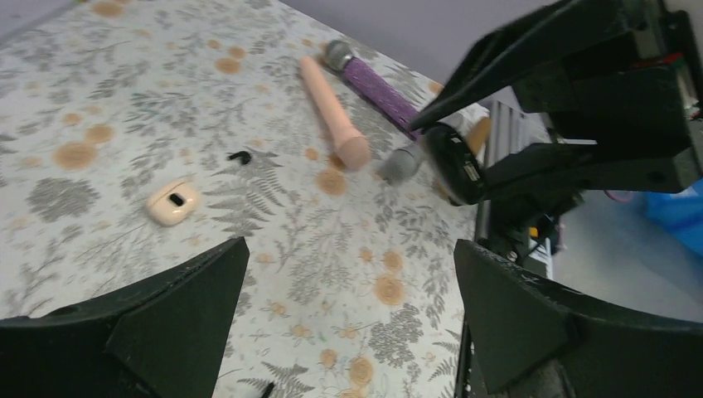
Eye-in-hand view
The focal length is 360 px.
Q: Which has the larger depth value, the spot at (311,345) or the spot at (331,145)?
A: the spot at (331,145)
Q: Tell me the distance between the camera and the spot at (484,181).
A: roughly 0.216 m
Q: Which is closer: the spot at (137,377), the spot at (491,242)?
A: the spot at (137,377)
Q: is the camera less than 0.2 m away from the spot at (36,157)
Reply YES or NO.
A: NO
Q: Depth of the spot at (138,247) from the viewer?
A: roughly 0.386 m
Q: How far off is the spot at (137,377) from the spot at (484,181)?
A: roughly 0.195 m
